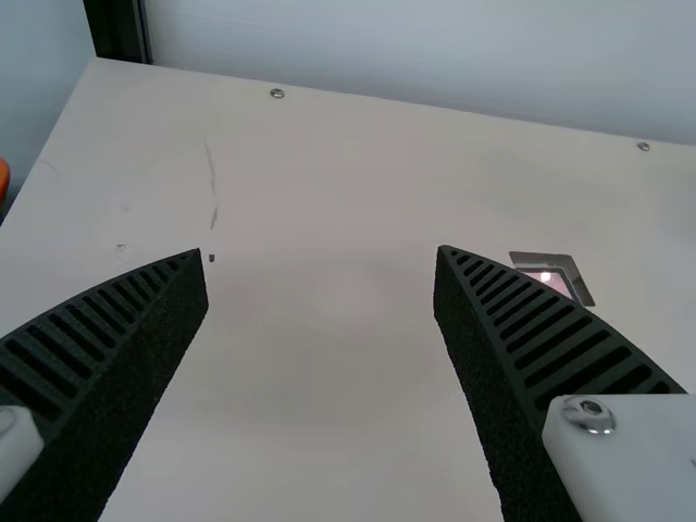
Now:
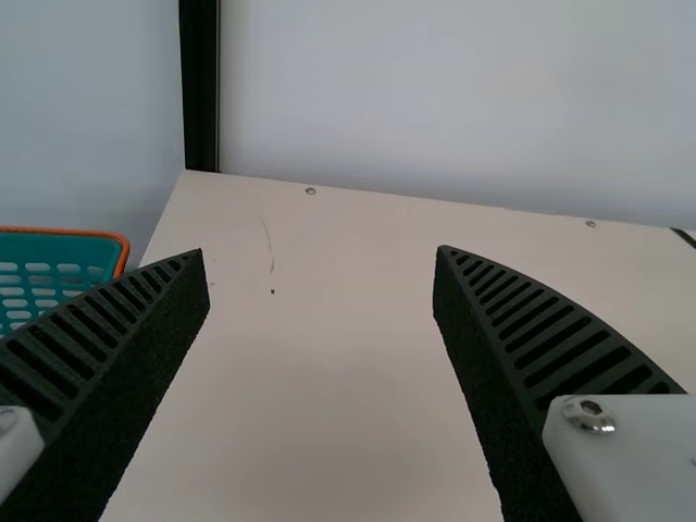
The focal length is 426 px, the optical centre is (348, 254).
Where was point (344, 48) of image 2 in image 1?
out of view
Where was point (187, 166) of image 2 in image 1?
[98, 53]
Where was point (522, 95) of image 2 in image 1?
out of view
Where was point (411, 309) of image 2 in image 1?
[411, 280]
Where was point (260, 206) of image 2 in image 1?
[203, 116]
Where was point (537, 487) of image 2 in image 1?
on the gripper
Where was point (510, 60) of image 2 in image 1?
out of view
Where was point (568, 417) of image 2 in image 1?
on the gripper
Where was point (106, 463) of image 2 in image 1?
on the gripper
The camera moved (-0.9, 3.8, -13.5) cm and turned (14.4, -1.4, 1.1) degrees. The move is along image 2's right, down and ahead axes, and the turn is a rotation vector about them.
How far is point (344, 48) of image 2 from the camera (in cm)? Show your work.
Same point in image 1: out of view, so can't triangulate
Depth ~ 51.6 cm
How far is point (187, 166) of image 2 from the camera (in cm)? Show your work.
Same point in image 1: (98, 53)
Lens distortion: small
With the camera's turn undone = (98, 53) rotated by (-14.4, 1.4, -1.1) degrees = (128, 178)
Shift in x = 128 - 187 = -59 px
Pixels from centre = 128 - 348 = -220 px
Depth = (focal length * move right - pixels from centre * move ahead) / shift = (426 * (-0.9) - (-220) * (-13.5)) / (-59) = (-383.4 - 2970) / (-59) = -3353.4 / (-59) = 56.8 cm
